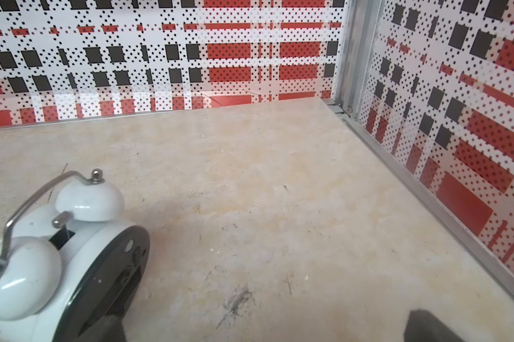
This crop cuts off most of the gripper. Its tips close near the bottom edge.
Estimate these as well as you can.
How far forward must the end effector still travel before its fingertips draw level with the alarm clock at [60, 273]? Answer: 0.038 m
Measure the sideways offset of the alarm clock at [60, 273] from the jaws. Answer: 0.093 m left
